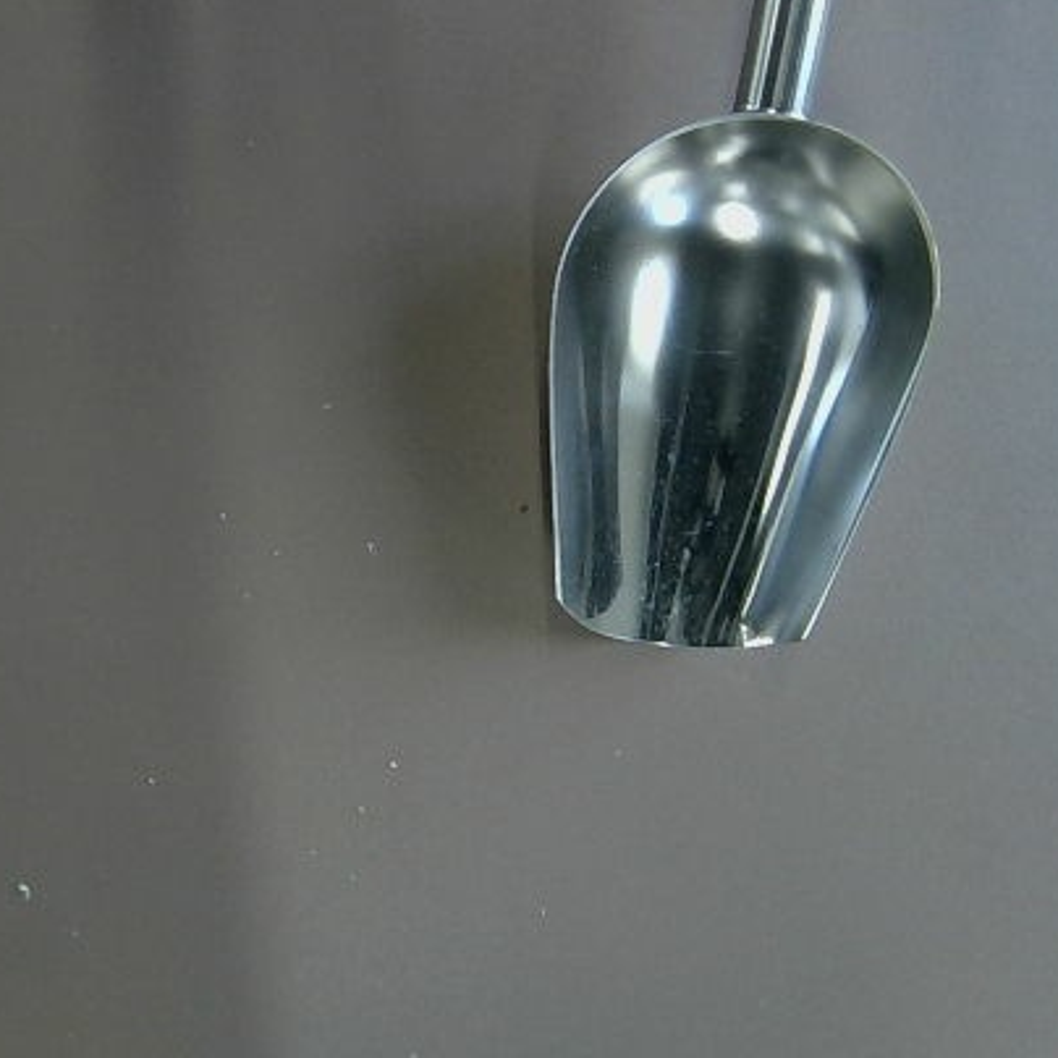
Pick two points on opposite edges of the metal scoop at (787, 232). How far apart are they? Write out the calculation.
Actual size ≈ 8.5 cm
Opposite edges: (609, 180), (933, 276)
Apparent size = √((933 - 609)² + (276 - 180)²) = 338 px
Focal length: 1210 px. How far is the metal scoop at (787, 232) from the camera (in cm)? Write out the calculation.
Distance = focal length · actual size / apparent size = 1210 · 8.5 / 338 = 30.4 cm
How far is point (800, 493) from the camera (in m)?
0.327
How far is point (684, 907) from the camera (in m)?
0.353
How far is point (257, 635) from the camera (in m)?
0.350
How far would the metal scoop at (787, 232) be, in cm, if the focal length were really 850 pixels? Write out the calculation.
Distance = focal length · actual size / apparent size = 850 · 8.5 / 338 = 21.4 cm
